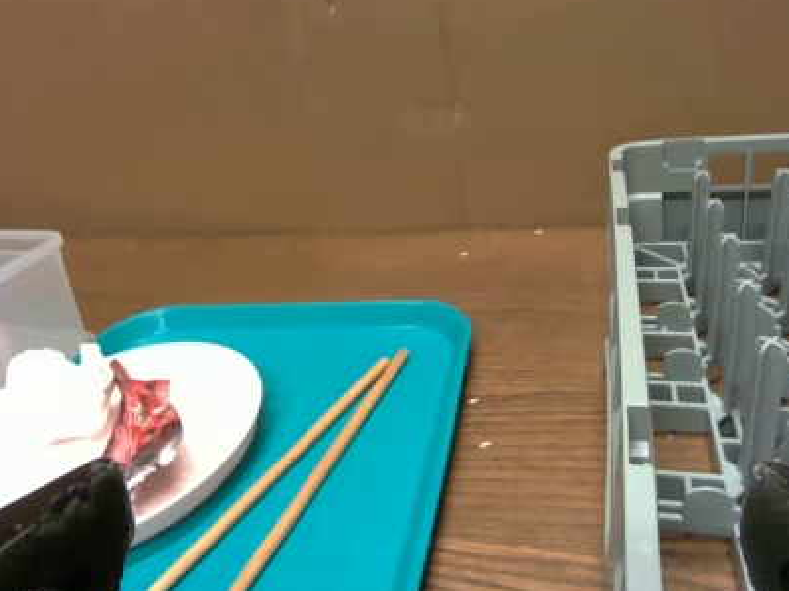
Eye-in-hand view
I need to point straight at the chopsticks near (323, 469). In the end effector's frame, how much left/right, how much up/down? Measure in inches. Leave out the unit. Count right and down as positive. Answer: -2.4, 7.1
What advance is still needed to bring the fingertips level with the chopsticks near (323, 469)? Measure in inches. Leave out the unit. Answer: 7.9
